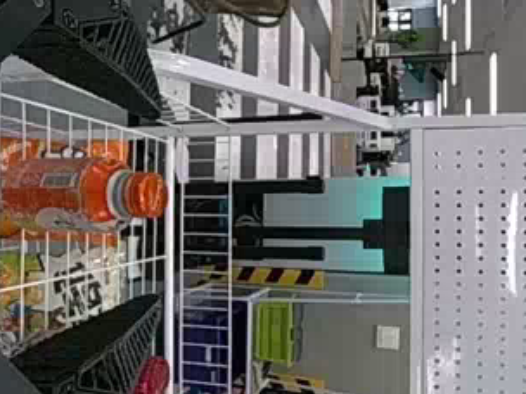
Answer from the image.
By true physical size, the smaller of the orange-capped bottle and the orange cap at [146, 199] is the orange cap.
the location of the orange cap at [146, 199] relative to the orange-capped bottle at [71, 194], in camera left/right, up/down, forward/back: 0.05 metres to the right, 0.00 metres down and 0.01 metres forward
